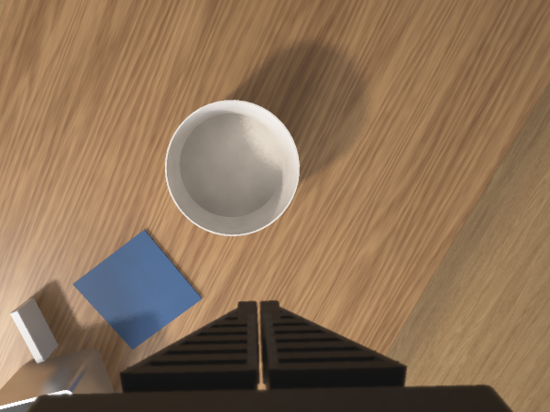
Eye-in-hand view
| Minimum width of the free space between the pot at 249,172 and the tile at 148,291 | 6 cm |
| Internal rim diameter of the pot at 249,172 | 11 cm |
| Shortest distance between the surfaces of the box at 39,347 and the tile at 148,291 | 4 cm |
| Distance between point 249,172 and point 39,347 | 28 cm |
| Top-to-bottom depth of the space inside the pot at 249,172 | 7 cm |
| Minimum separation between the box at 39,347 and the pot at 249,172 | 20 cm |
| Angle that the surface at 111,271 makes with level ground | 0 degrees |
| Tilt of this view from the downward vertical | 11 degrees |
